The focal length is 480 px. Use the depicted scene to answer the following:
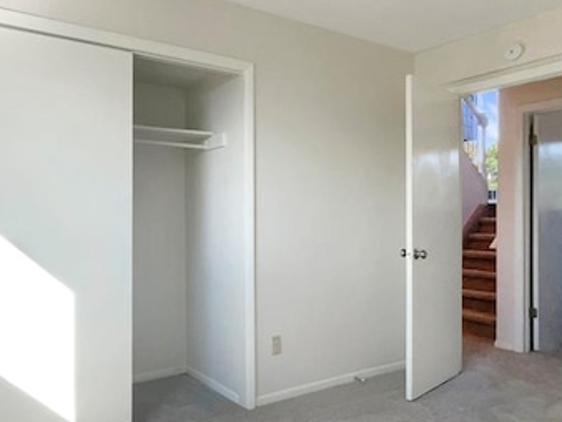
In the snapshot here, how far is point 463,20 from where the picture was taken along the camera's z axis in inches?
130

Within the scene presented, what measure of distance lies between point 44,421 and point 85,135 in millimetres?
1353

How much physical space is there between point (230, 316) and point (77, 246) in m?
1.14

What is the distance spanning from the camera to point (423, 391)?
3078mm

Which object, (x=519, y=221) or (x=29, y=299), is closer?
(x=29, y=299)

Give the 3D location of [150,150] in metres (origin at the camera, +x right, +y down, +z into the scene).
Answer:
(-0.94, -0.42, 3.29)

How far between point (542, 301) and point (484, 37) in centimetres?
228

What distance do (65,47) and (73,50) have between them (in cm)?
4

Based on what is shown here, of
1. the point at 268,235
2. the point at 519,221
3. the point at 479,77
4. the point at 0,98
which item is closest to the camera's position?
the point at 0,98

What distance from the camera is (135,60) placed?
2.69 metres

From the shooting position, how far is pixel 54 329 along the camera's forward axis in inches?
79.4

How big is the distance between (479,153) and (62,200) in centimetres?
724

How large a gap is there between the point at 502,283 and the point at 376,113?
2005mm

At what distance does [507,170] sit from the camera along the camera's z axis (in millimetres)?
4519

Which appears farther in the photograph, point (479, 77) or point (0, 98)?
point (479, 77)

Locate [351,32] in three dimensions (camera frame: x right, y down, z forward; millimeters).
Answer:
(419, -1148, 3382)

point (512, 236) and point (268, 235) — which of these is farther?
point (512, 236)

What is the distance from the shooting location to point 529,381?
3496 millimetres

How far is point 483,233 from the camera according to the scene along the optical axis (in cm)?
649

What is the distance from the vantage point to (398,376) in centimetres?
343

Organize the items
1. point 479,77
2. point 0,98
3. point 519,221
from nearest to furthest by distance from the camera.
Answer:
point 0,98, point 479,77, point 519,221

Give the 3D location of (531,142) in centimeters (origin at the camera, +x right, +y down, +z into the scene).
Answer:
(202, -54, 450)

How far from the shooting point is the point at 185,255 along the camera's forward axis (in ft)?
11.2
